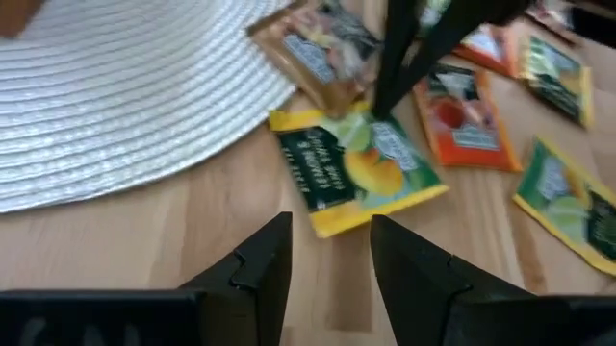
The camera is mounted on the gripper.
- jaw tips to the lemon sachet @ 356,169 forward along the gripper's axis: 0.05 m
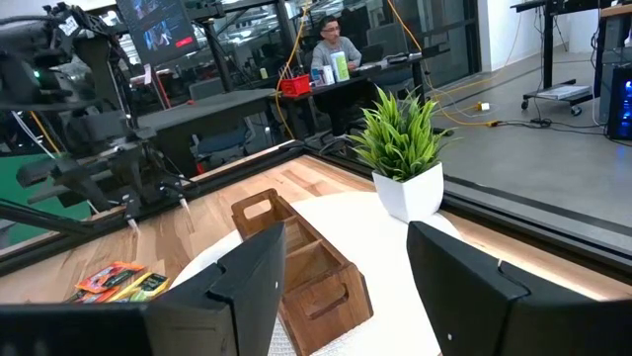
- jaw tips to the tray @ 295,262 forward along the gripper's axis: 0.18 m
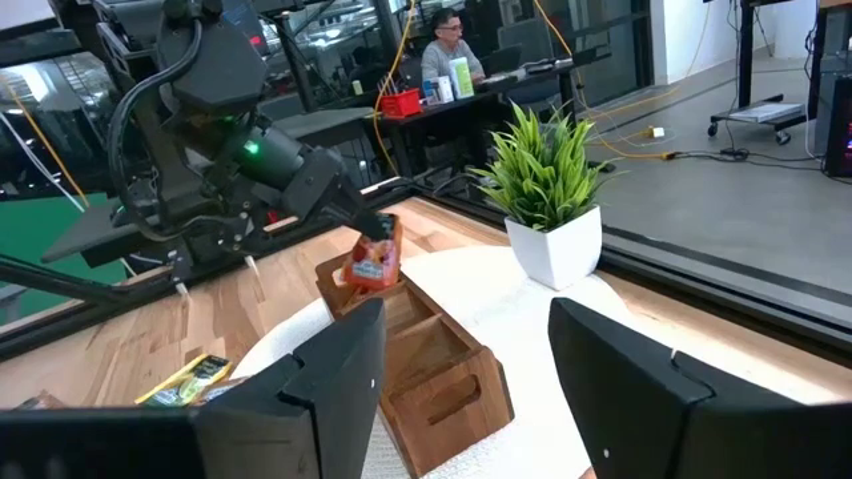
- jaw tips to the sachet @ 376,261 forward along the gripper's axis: 0.28 m
